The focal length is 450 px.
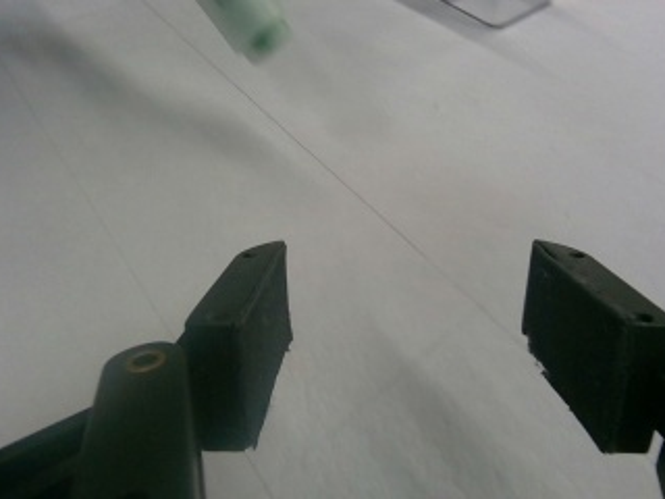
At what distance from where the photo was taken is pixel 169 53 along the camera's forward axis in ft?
0.880

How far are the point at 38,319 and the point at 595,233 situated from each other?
0.218 metres

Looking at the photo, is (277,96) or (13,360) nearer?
(13,360)

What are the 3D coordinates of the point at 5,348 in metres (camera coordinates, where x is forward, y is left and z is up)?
(0.167, 0.114, -0.035)

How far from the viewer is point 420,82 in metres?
0.241

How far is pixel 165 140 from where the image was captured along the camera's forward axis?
0.224 m

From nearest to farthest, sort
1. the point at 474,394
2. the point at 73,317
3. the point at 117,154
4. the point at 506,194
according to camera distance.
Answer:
the point at 474,394 → the point at 73,317 → the point at 506,194 → the point at 117,154

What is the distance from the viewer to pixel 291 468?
13.8 cm

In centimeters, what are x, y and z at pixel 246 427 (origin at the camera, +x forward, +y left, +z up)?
(7.3, 1.4, -2.8)

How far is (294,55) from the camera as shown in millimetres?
261

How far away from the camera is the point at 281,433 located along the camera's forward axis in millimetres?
143

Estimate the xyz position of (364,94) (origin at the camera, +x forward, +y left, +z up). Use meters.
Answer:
(0.237, -0.017, 0.082)

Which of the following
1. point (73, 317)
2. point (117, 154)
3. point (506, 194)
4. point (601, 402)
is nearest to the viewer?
point (601, 402)

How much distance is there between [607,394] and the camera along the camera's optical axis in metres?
0.071

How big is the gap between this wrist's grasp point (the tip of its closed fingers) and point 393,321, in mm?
55

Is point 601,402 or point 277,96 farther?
point 277,96

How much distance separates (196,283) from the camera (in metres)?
0.177

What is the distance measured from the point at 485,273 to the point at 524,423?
0.184 ft

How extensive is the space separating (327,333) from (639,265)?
0.125 metres

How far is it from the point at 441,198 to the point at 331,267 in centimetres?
5.8

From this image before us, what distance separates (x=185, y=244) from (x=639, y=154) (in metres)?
0.208

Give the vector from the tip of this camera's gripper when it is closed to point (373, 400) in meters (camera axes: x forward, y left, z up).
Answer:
(0.036, 0.004, -0.043)

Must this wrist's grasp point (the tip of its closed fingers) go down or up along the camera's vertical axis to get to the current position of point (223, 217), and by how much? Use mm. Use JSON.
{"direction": "up", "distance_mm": 20}

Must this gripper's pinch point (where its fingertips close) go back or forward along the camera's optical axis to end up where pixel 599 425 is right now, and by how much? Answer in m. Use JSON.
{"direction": "back", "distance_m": 0.037}

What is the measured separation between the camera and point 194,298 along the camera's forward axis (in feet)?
0.568

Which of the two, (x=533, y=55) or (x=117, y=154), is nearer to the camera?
(x=117, y=154)

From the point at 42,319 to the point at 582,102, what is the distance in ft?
0.859
